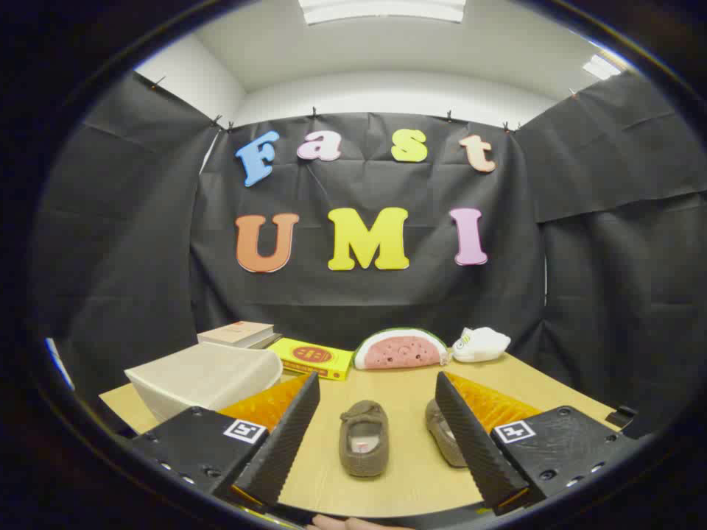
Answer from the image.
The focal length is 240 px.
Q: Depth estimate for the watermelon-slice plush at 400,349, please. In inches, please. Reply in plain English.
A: It's roughly 26.6 inches from the lens.
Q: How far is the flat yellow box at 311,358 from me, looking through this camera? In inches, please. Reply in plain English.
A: Its depth is about 26.1 inches.
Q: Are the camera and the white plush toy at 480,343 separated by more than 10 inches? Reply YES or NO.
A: YES
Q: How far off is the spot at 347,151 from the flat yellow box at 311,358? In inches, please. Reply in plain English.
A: 43.7 inches or so.
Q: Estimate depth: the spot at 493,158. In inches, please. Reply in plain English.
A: Around 41.3 inches.
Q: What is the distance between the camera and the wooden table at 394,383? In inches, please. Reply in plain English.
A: I'd estimate 23.2 inches.
